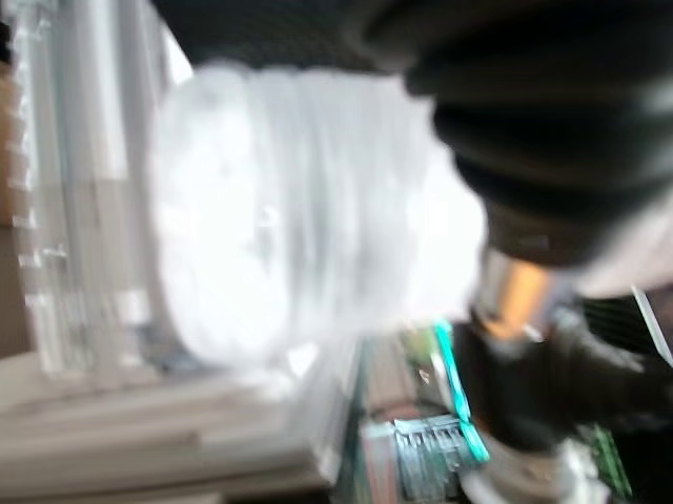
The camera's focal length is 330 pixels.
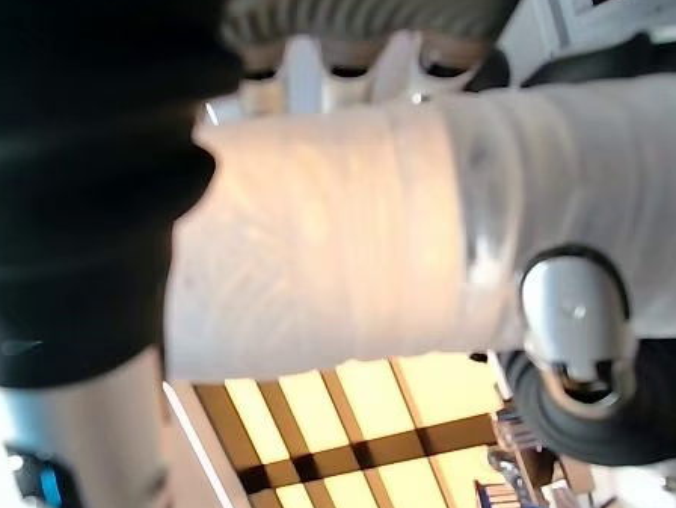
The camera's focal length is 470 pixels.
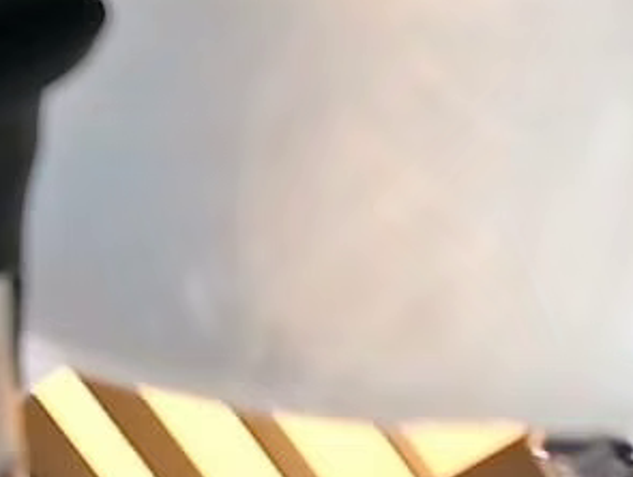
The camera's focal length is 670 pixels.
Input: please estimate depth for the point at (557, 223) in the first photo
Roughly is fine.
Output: 7 centimeters, roughly.
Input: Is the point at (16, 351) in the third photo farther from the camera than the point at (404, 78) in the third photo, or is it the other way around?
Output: The point at (404, 78) in the third photo is further away.
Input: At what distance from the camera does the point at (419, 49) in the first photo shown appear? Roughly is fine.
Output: About 7 centimeters.
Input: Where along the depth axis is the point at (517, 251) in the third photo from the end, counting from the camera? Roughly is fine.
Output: Around 9 centimeters.
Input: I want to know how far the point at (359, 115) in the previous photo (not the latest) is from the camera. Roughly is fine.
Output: Depth: 14 centimeters.
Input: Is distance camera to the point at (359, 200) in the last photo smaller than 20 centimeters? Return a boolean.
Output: True
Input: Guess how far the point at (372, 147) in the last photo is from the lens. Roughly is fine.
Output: I'd estimate 9 centimeters.
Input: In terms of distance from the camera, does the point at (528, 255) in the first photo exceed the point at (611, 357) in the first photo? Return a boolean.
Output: False
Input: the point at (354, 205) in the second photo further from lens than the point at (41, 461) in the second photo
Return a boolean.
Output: True
